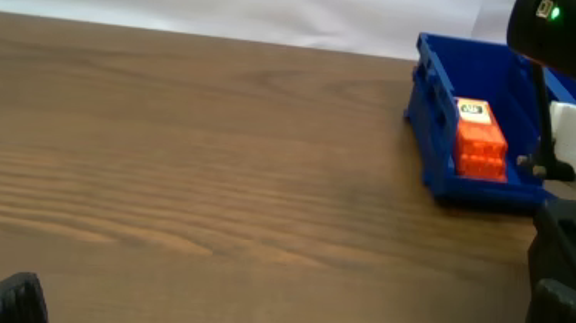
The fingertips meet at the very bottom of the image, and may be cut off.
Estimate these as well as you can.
Q1. Want to know: the blue tray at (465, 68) or the orange pack, nearer the gripper tips?
A1. The orange pack

